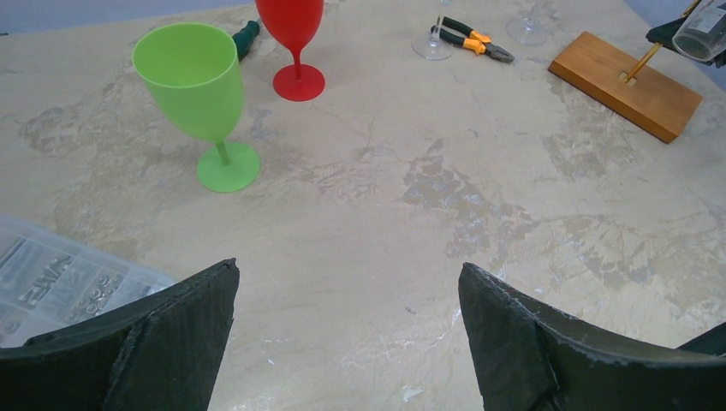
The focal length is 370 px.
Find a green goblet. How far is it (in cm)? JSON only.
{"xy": [185, 51], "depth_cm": 34.2}
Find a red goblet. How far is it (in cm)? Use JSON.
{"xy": [291, 17], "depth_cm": 40.6}
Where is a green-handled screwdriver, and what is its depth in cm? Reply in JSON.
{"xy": [243, 38], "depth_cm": 53.7}
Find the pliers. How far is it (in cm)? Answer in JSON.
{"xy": [477, 42], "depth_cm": 59.3}
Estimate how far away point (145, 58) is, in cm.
31.5
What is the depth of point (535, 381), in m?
0.082
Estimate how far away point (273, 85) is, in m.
0.523
